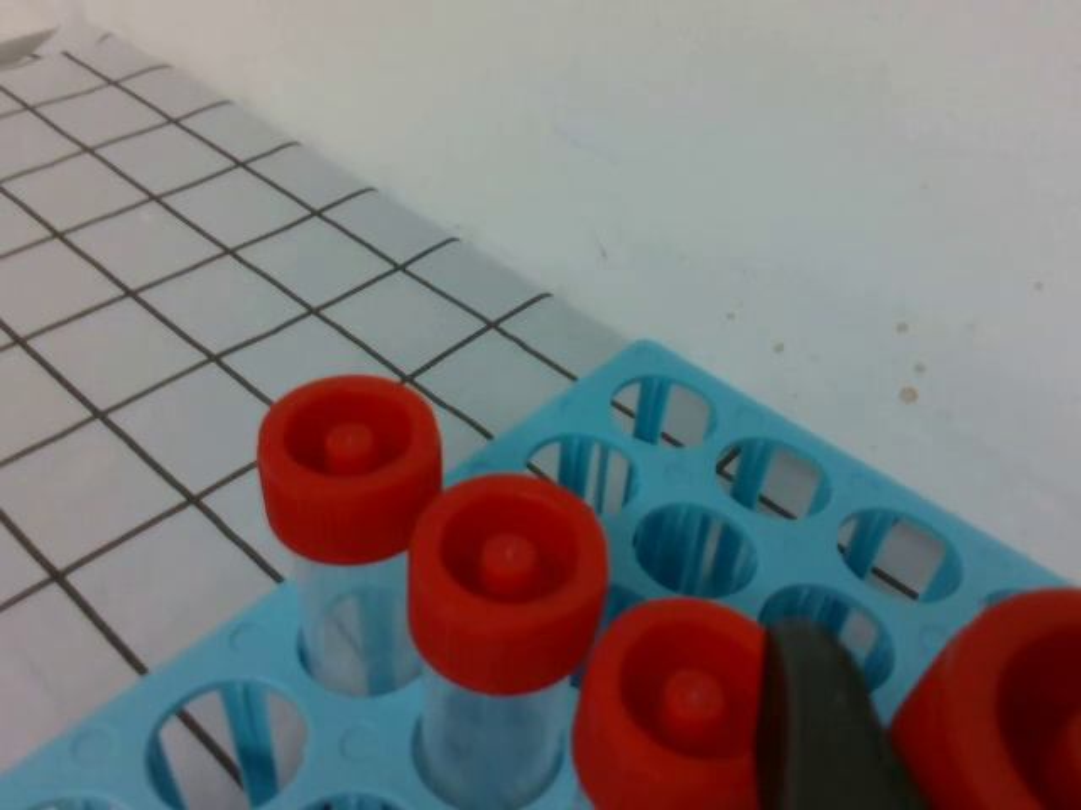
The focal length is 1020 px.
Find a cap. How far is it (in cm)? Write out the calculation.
Pixel: (350, 468)
Edges: (348, 377), (348, 564)
Size in pixels = 564 − 377 = 187 px
True size ≈ 3.1 cm
Distance = focal length × true size ÷ size in pixels = 1020 × 3.1 ÷ 187 = 16.9 cm
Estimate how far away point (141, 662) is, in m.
0.239
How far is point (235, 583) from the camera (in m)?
0.257
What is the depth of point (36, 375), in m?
0.309
